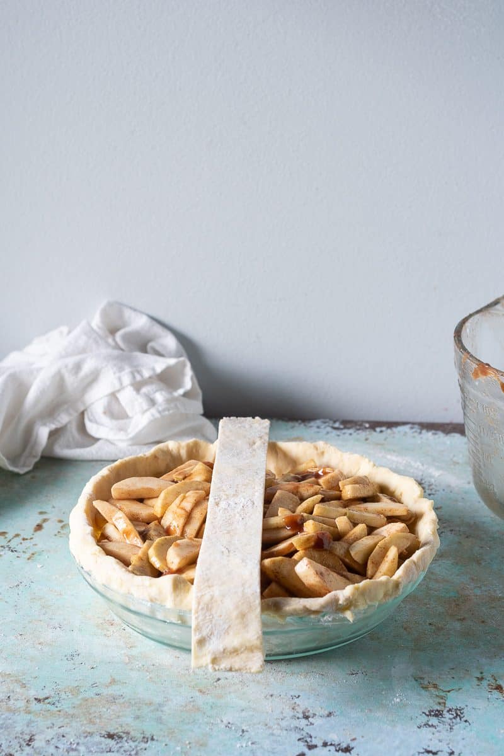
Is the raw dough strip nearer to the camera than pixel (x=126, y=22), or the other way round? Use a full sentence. Comparing how far pixel (x=126, y=22) and the raw dough strip are from the camera, the nearer is the raw dough strip.
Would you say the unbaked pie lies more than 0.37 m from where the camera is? yes
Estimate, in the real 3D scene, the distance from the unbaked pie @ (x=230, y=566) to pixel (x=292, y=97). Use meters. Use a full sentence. Measured point to point, the unbaked pie @ (x=230, y=566) and pixel (x=292, y=97) are 0.50 m apart.
